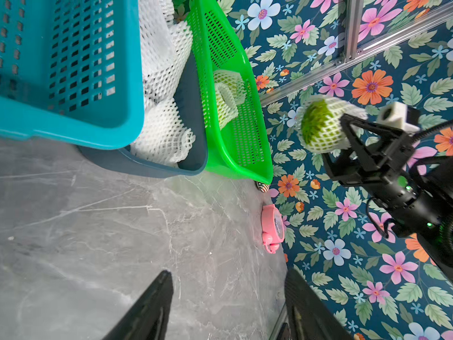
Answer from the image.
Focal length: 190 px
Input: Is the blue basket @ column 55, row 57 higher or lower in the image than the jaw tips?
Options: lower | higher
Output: higher
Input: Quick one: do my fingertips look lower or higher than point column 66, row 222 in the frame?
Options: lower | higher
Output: lower
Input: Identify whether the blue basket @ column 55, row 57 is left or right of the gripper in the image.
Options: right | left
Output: left
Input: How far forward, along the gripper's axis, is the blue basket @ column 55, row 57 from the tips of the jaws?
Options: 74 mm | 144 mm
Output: 144 mm
